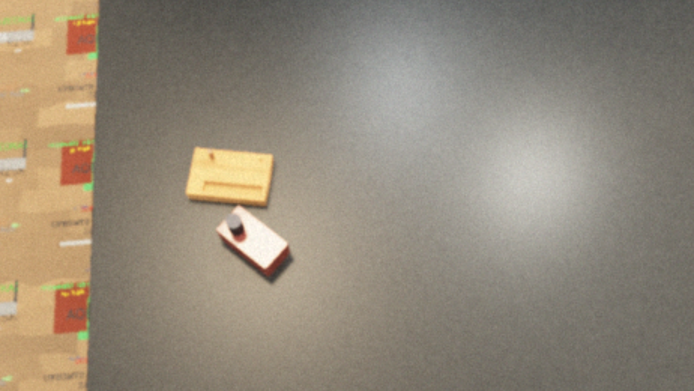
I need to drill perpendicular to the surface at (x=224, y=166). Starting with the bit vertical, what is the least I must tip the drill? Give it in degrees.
0 degrees.
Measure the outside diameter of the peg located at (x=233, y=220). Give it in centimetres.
2.2 cm.
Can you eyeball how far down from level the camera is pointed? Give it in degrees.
65 degrees.
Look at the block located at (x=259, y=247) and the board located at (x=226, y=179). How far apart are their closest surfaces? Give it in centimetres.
1.7 cm.
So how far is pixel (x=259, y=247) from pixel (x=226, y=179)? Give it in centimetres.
12.4 cm.
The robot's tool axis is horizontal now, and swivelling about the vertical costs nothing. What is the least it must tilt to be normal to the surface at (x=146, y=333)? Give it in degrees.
90 degrees.
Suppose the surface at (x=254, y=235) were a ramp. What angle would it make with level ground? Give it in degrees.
0 degrees.
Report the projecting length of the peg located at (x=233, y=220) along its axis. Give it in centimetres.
3.0 cm.
